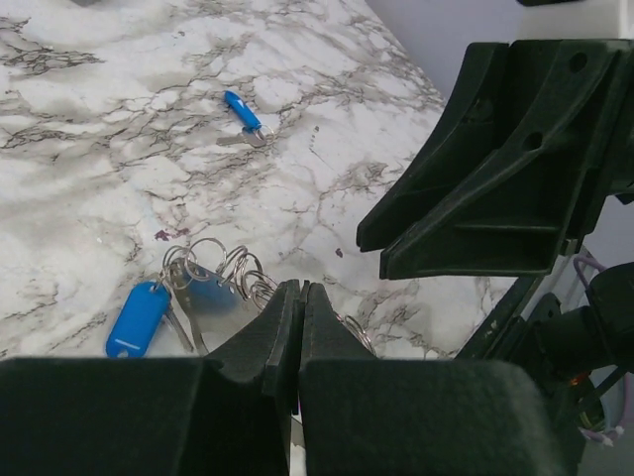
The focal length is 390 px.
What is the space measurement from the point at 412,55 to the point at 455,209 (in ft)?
2.17

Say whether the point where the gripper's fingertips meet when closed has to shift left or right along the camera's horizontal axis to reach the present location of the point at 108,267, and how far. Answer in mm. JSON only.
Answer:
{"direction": "left", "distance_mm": 125}

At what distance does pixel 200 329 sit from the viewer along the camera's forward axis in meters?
0.25

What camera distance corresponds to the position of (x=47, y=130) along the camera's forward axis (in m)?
0.26

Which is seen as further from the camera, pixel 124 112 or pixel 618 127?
pixel 124 112

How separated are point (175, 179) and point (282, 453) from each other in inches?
10.41

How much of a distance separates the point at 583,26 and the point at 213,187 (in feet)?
0.83

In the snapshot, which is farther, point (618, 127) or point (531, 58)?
point (531, 58)

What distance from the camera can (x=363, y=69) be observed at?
0.57 m

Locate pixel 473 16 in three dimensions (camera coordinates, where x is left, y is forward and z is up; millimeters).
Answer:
(-257, 646, 380)

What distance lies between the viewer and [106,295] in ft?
0.76

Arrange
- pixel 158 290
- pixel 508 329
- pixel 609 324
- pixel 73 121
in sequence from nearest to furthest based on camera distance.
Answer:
1. pixel 158 290
2. pixel 73 121
3. pixel 609 324
4. pixel 508 329

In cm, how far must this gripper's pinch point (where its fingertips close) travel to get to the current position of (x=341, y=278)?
19.1

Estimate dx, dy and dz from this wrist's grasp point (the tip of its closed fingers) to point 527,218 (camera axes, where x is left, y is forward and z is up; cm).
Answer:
(-10.4, 3.2, 3.0)

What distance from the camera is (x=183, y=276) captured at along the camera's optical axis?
26.2cm

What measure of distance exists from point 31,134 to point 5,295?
0.12m

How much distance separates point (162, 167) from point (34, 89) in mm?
100

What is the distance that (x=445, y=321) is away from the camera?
1.254 feet

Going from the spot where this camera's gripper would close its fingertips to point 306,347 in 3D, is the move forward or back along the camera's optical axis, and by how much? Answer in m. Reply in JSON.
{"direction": "back", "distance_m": 0.066}

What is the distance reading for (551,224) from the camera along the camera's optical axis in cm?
17.5

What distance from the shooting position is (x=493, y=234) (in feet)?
0.60

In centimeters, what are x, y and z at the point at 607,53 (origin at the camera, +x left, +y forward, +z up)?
(-10.7, 14.2, 7.0)

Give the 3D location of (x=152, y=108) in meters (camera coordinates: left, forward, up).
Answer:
(0.141, 0.322, 0.112)

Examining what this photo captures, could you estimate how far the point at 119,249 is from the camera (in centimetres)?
24.9

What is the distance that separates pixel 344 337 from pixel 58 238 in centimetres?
21.8

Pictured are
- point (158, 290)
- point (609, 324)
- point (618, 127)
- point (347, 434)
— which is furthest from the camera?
point (609, 324)

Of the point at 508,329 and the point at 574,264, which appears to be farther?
the point at 574,264
